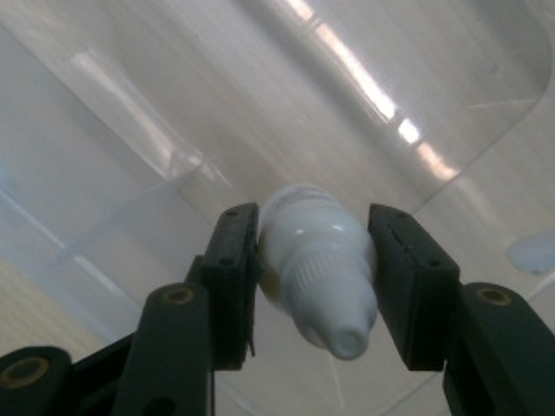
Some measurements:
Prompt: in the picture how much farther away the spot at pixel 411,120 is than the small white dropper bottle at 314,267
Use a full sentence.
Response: The front-to-back separation from the small white dropper bottle at 314,267 back to the spot at pixel 411,120 is 101 millimeters.

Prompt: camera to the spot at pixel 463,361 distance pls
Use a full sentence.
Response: In camera coordinates, the spot at pixel 463,361 has a depth of 68 millimeters.

